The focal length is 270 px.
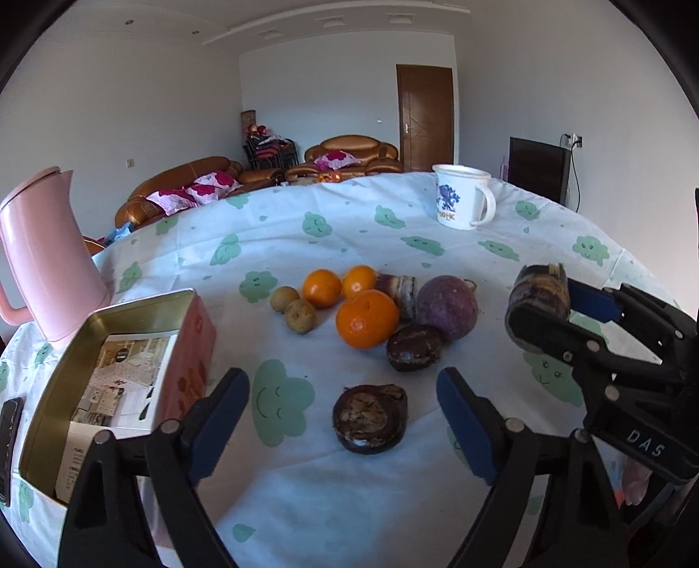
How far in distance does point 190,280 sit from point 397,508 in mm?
334

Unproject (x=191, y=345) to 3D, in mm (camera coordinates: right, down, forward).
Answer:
(-109, 34, 169)

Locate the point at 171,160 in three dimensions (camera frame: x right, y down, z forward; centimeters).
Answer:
(-202.1, -164.1, 238.5)

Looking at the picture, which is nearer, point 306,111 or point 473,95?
point 473,95

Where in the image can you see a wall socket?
(576, 141)

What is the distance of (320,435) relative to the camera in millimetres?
145

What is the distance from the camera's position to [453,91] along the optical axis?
9.780 feet

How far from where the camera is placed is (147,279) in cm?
32.0

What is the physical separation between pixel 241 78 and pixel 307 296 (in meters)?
5.060

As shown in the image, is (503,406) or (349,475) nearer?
(349,475)

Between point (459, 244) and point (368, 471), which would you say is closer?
point (368, 471)

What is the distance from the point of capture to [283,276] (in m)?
0.297

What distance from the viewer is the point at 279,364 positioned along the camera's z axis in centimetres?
19.2

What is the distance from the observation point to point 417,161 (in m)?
3.782

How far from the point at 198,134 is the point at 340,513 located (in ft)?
13.024

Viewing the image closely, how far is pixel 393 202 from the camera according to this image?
442mm

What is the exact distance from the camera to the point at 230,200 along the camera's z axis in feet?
1.313

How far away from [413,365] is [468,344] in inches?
2.44
